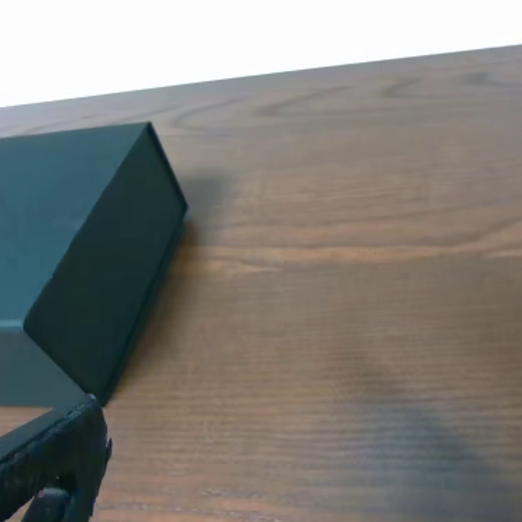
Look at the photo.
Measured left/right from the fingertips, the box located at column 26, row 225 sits 17 cm left.
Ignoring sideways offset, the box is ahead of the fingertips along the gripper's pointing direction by 18 cm.
